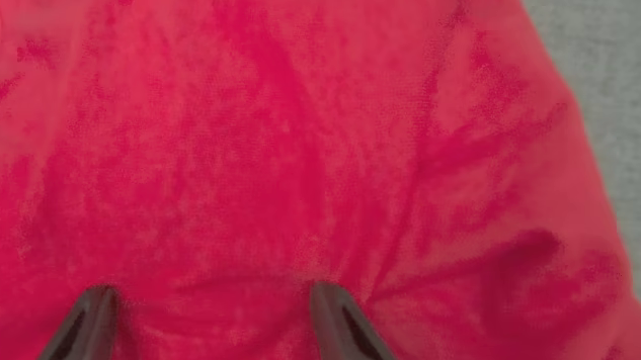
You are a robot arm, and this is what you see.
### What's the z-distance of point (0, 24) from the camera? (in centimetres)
Estimated at 13.6 cm.

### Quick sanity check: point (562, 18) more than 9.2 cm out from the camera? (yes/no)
yes

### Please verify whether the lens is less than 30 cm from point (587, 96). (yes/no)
yes

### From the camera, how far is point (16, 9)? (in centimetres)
Around 13.9 cm.

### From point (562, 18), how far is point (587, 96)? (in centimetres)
Somewhere around 2.3 cm.

